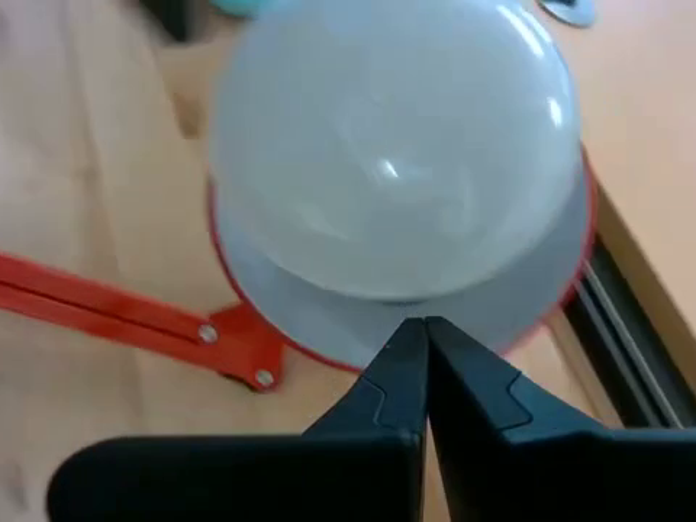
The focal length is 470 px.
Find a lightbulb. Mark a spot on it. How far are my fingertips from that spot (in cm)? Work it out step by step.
Where the fingertips would meet: pixel (439, 341), depth: about 10.9 cm
Lightbulb: pixel (396, 152), depth: about 11.1 cm
Ahead = object depth - fingertip depth = 11.1 - 10.9 = 0.2 cm
Right of the fingertips: about -1.0 cm
Down from the fingertips: about -4.4 cm
Straight-line distance = sqrt(ahead^2 + right^2 + down^2) = sqrt(0.2^2 + (-1.0)^2 + (-4.4)^2) = 4.5 cm
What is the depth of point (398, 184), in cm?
11.0
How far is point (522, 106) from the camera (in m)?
0.114
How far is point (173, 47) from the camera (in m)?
0.308
